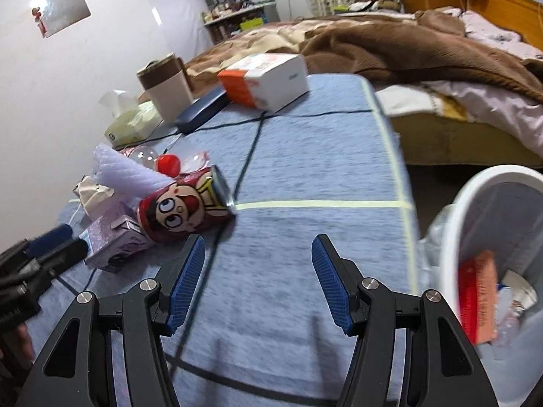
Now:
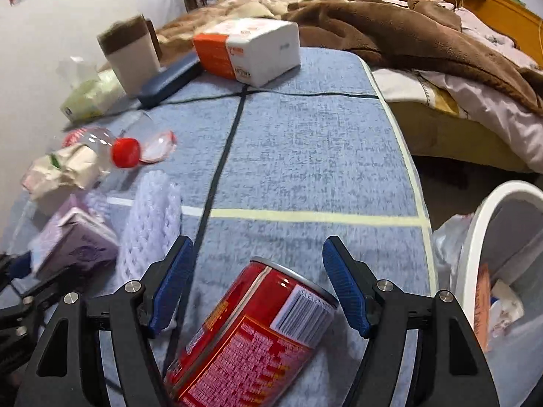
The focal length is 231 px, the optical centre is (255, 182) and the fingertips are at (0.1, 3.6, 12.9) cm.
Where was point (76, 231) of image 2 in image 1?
[127, 234]
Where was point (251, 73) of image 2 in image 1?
[267, 101]
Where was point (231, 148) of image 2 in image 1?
[251, 160]
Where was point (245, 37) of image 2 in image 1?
[259, 71]
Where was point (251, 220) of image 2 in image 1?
[263, 208]
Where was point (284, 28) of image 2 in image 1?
[291, 61]
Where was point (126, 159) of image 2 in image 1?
[169, 171]
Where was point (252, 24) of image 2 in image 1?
[265, 60]
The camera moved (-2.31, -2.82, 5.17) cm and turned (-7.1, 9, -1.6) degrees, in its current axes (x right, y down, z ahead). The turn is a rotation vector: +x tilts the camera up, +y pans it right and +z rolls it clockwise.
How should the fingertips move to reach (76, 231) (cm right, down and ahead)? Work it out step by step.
In image 1: (127, 234)
Lens distortion: too large to triangulate
Depth by eye: about 11.6 cm
Right of the camera: about -11.8 cm
Down from the camera: about 3.2 cm
Offset = (right, down, depth) - fingertips = (-11.8, 3.2, 11.6) - (0.1, 3.6, 12.9) = (-11.9, -0.4, -1.3) cm
Would closing now pinch that exact spot? no
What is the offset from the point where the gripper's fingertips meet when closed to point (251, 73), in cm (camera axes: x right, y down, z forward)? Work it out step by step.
In image 1: (267, 101)
Lens distortion: too large to triangulate
Depth by eye: about 24.9 cm
Right of the camera: about -0.5 cm
Down from the camera: about -12.9 cm
Offset = (right, down, depth) - fingertips = (-0.5, -12.9, 24.9) - (0.1, 3.6, 12.9) = (-0.6, -16.5, 12.0) cm
Would closing now pinch that exact spot? no
